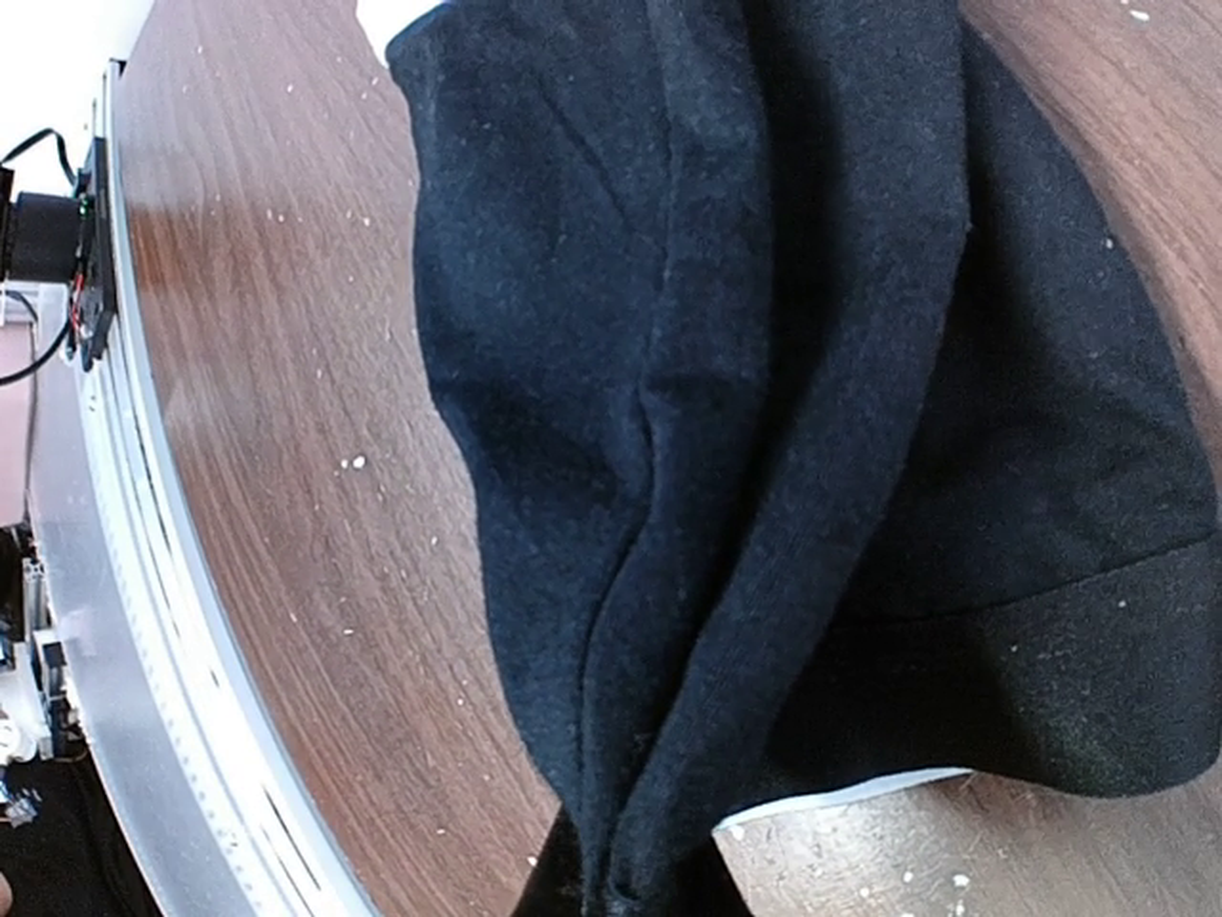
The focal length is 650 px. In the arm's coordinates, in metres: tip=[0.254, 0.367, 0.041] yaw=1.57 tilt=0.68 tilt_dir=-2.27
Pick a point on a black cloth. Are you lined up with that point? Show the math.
Black cloth: pixel (919, 520)
Going straight down, the gripper lands at: (706, 738)
Error right in the image ≈ 0.039 m
Error up in the image ≈ 0.044 m
Image right, in the arm's axes = (cos(yaw), sin(yaw)) = (cos(1.57), sin(1.57)) = (0.001, 1.000)
Image up, in the arm's axes = (-sin(yaw), cos(yaw)) = (-1.000, 0.001)
Move = error right · image right + error up · image up = 0.039 · (0.001, 1.000) + 0.044 · (-1.000, 0.001) = (-0.044, 0.039) m
Goal = tip + move = (0.254, 0.367) + (-0.044, 0.039) = (0.210, 0.406) m
Distance to move = √((-0.044)² + 0.039²) = 0.059 m
Lined up (within 0.02 m)? 0.059 ≥ 0.02, so no
